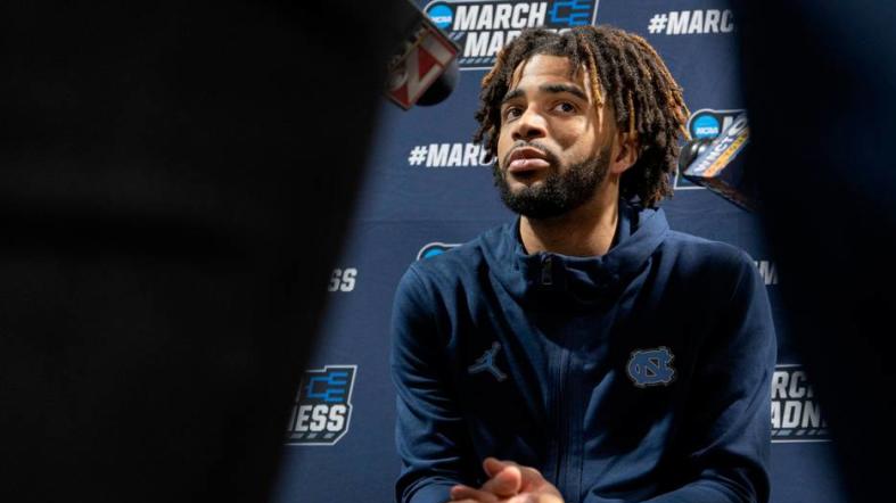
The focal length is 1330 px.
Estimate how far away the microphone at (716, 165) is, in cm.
213.5
